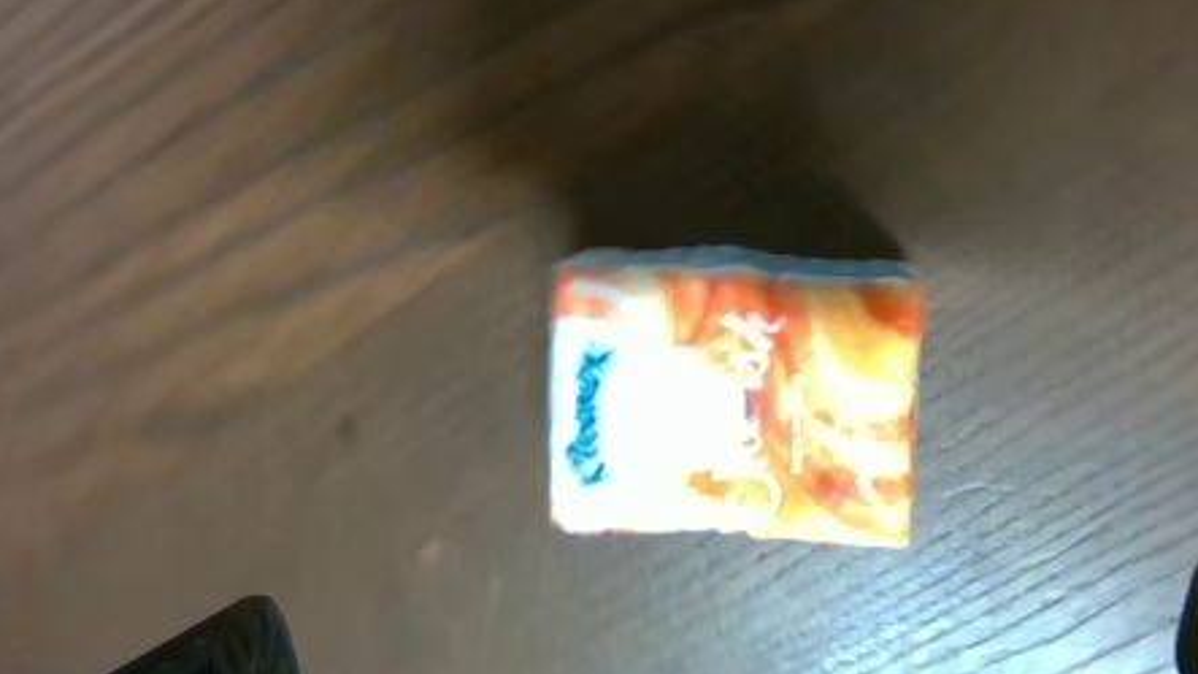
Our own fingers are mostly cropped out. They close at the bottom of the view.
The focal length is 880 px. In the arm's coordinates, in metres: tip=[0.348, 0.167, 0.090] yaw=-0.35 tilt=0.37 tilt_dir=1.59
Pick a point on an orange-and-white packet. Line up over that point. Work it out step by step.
Orange-and-white packet: at (734, 353)
Spot straight below the gripper: (771, 493)
Error right in the image ~ -0.007 m
Error up in the image ~ 0.026 m
Image right, in the arm's axes = (cos(yaw), sin(yaw)) = (cos(-0.35), sin(-0.35)) = (0.939, -0.343)
Image up, in the arm's axes = (-sin(yaw), cos(yaw)) = (0.343, 0.939)
Move = error right * image right + error up * image up = -0.007 * (0.939, -0.343) + 0.026 * (0.343, 0.939) = (0.002, 0.027) m
New position = tip + move = (0.348, 0.167) + (0.002, 0.027) = (0.350, 0.194) m
Distance to move = sqrt(0.002**2 + 0.027**2) = 0.027 m
Already lined up (within 0.02 m)? 0.027 >= 0.02, so no
